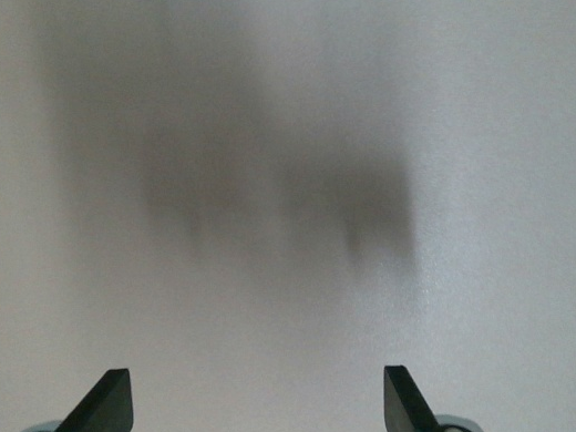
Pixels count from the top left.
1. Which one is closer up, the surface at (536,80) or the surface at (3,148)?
The surface at (536,80).
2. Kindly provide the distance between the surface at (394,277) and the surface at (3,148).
Approx. 269 mm.
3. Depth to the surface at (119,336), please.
Approx. 286 mm.
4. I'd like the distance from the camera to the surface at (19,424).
Approx. 303 mm.
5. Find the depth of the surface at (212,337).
Approx. 275 mm.
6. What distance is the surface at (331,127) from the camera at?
Approx. 252 mm.
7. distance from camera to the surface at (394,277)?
Approx. 254 mm.
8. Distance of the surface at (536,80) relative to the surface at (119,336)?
Approx. 298 mm.
